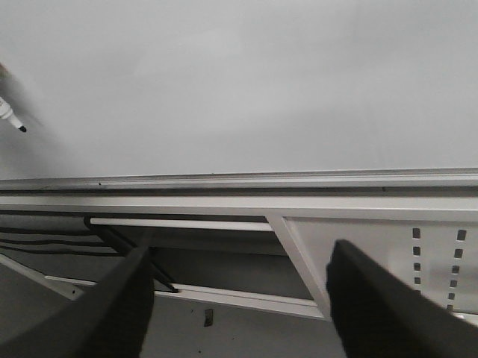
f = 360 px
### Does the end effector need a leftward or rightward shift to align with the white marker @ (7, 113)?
Left

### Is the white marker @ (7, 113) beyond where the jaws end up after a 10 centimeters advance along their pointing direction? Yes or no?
Yes

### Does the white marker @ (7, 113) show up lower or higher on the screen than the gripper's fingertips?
Higher

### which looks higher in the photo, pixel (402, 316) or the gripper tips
The gripper tips

